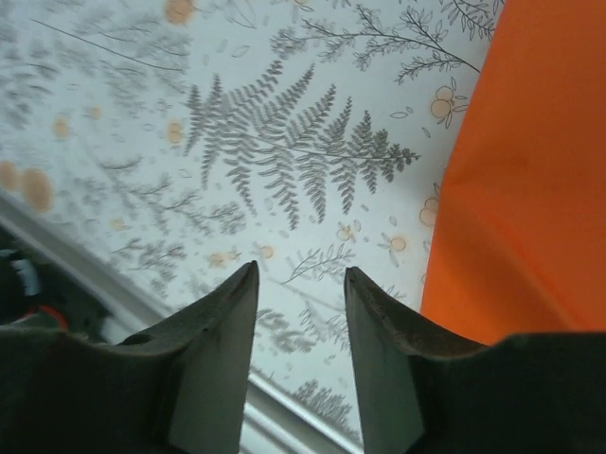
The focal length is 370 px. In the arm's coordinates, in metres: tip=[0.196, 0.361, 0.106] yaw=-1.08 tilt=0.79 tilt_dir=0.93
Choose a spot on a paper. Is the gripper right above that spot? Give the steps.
Paper: pixel (530, 180)
Going straight down, the gripper lands at: (359, 234)
Gap right in the image ≈ 0.089 m
Gap up in the image ≈ 0.035 m
Image right, in the arm's axes = (cos(yaw), sin(yaw)) = (cos(-1.08), sin(-1.08)) = (0.471, -0.882)
Image up, in the arm's axes = (-sin(yaw), cos(yaw)) = (0.882, 0.471)
Move = gap right × image right + gap up × image up = 0.089 × (0.471, -0.882) + 0.035 × (0.882, 0.471) = (0.073, -0.062) m
Goal = tip + move = (0.196, 0.361) + (0.073, -0.062) = (0.269, 0.299) m
Distance to move = √(0.073² + (-0.062)²) = 0.096 m
Lined up (within 0.02 m)? 0.096 ≥ 0.02, so no
